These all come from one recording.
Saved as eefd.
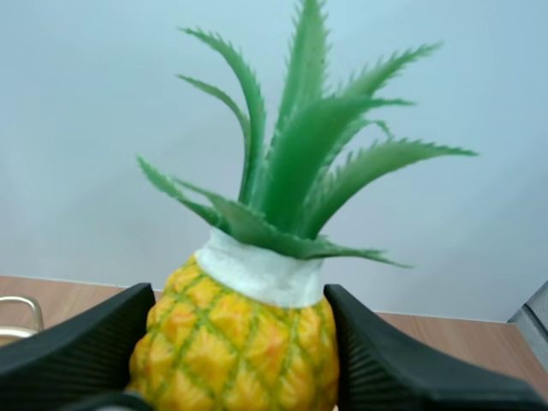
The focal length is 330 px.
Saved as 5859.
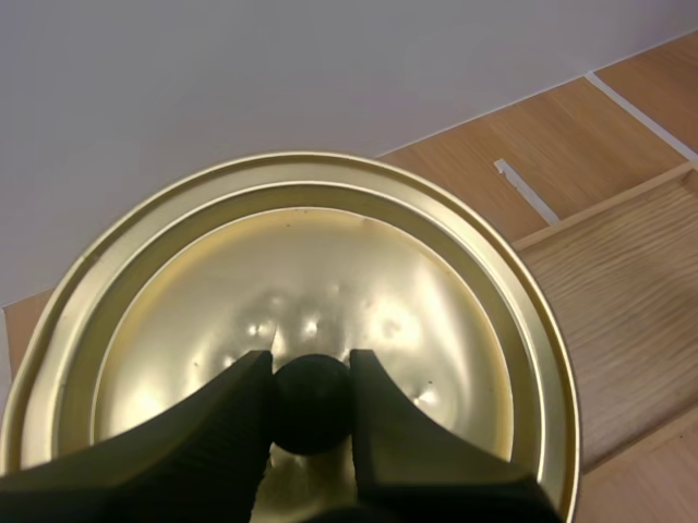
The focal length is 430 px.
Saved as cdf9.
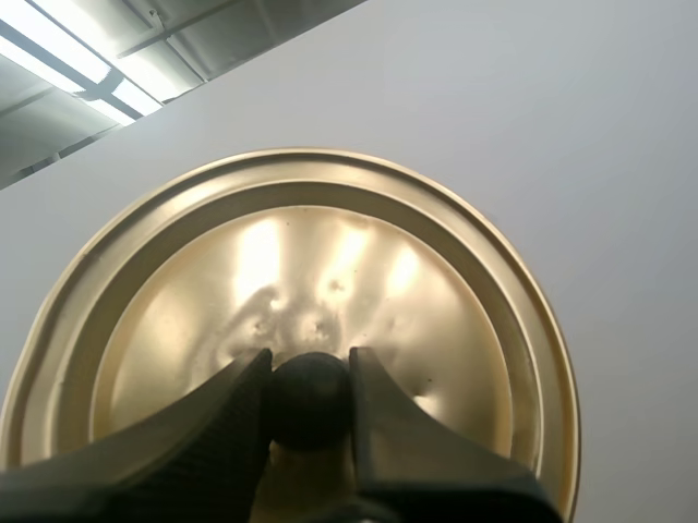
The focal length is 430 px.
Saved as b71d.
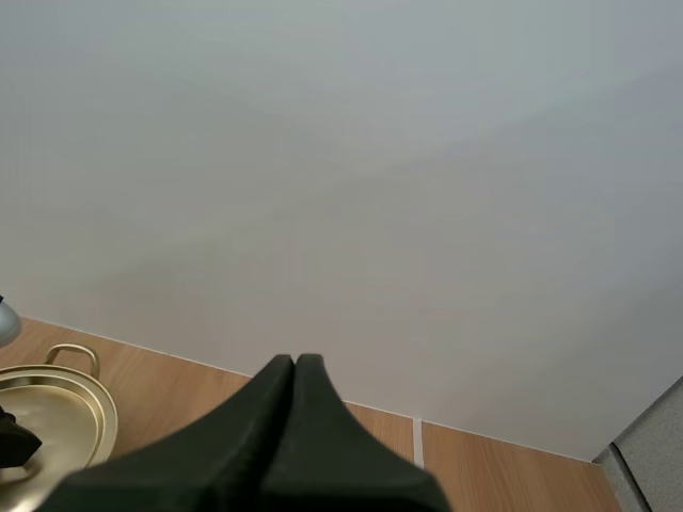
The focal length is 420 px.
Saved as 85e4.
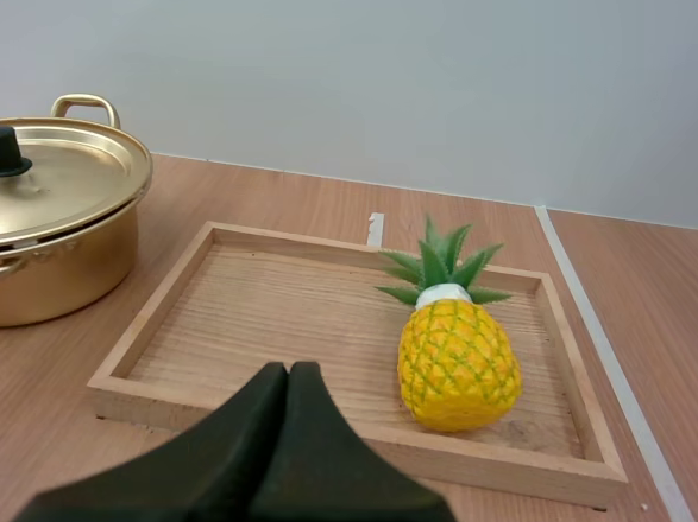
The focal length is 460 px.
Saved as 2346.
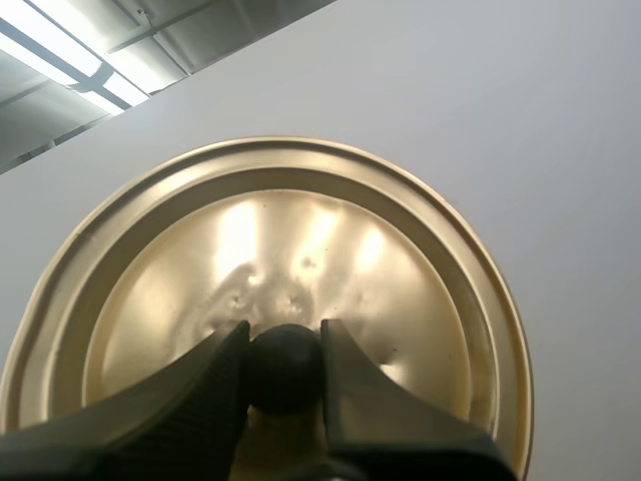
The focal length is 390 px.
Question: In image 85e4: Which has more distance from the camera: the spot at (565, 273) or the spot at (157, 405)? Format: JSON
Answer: {"result": "spot at (565, 273)"}

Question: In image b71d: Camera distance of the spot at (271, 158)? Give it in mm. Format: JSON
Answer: {"result_mm": 393}

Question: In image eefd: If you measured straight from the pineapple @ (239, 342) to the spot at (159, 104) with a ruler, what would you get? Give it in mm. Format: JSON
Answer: {"result_mm": 289}

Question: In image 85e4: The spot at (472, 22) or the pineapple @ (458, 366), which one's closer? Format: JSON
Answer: {"result": "pineapple @ (458, 366)"}

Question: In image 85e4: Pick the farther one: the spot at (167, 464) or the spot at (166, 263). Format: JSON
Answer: {"result": "spot at (166, 263)"}

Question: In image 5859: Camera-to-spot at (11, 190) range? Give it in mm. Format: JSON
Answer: {"result_mm": 265}

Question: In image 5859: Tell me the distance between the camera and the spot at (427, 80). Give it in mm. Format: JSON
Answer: {"result_mm": 358}

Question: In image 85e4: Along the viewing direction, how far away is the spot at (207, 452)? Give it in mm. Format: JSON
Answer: {"result_mm": 67}

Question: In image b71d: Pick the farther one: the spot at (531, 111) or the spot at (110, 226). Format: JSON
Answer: {"result": "spot at (110, 226)"}

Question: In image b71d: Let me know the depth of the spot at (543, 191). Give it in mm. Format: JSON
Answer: {"result_mm": 381}

